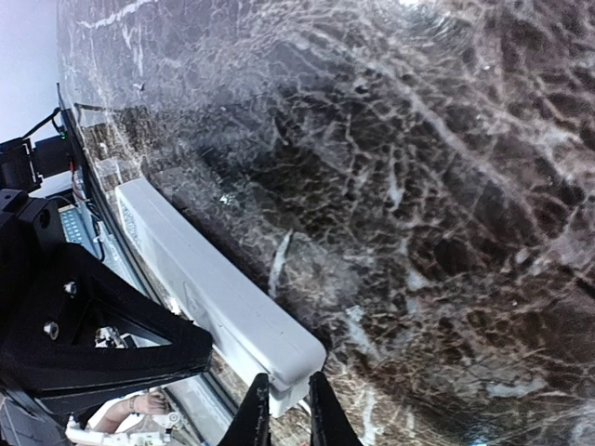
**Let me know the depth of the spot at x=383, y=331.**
Around 3.2 in.

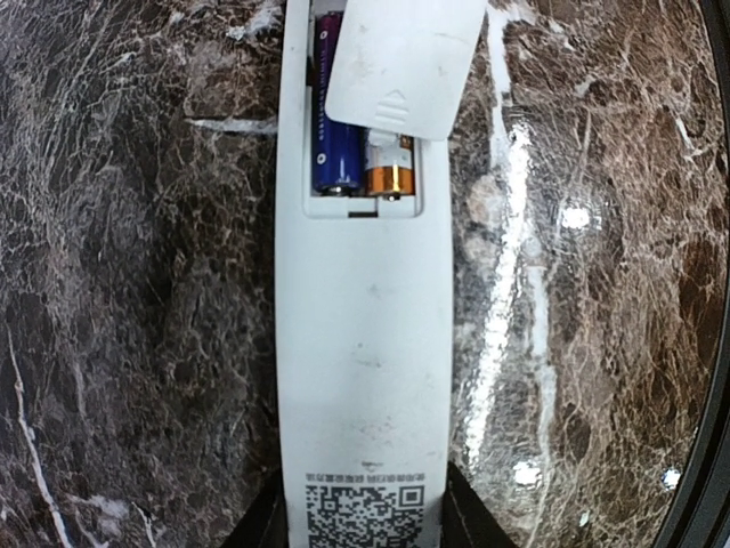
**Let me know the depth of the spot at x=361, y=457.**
Around 2.9 in.

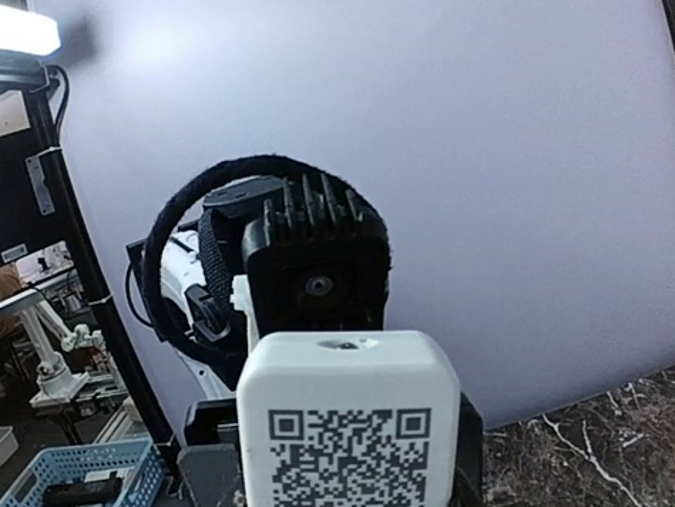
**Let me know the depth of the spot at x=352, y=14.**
Around 24.3 in.

